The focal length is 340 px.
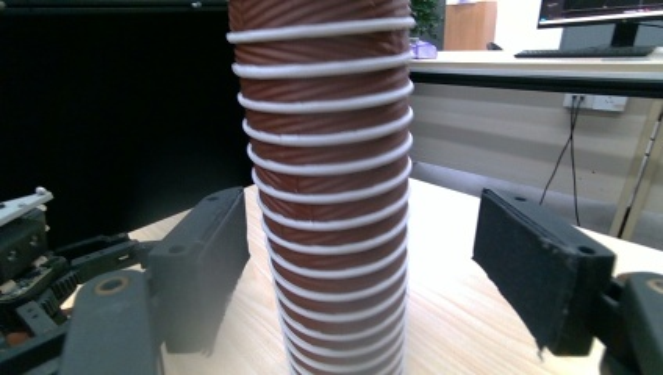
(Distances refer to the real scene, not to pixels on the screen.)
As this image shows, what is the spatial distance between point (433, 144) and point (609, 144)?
681 millimetres

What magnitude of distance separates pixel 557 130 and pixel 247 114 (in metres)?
1.415

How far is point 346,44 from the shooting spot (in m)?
0.134

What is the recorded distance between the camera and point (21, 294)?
23.0 centimetres

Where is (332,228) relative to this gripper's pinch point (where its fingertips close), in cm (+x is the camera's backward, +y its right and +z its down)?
(-4.9, -0.8, 1.3)

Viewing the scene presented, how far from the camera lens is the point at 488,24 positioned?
369.4 centimetres

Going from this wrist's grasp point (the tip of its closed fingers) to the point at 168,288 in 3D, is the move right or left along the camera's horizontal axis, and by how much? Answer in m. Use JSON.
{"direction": "left", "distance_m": 0.043}

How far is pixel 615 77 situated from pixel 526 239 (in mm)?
1036

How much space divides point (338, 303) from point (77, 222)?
1330mm

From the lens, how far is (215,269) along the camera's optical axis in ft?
0.258

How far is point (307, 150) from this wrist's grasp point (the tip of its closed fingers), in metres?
0.047

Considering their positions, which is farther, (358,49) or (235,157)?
(235,157)

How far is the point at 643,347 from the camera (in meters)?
0.055

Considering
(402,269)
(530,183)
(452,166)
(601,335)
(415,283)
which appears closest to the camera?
(601,335)

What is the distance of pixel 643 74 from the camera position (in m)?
0.814

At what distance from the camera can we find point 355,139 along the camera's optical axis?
0.479 feet

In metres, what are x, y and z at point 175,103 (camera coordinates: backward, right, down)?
(-1.252, -0.573, -0.307)

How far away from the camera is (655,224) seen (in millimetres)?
1151

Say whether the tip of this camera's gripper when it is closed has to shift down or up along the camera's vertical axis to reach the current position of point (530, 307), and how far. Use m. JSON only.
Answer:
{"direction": "down", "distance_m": 0.022}

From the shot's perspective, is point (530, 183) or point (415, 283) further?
point (530, 183)

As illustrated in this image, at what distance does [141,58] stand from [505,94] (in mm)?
1347

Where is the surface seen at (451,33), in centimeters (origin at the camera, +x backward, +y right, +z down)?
(-396.2, 140.8, -179.7)

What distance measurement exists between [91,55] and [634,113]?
1.720 meters

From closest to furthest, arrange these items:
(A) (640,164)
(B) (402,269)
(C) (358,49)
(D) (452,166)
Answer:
(C) (358,49)
(B) (402,269)
(A) (640,164)
(D) (452,166)

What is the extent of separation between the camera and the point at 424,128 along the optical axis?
1.676 m

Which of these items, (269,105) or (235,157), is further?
(235,157)

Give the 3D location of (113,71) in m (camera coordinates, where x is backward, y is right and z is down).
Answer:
(-1.085, -0.700, -0.373)
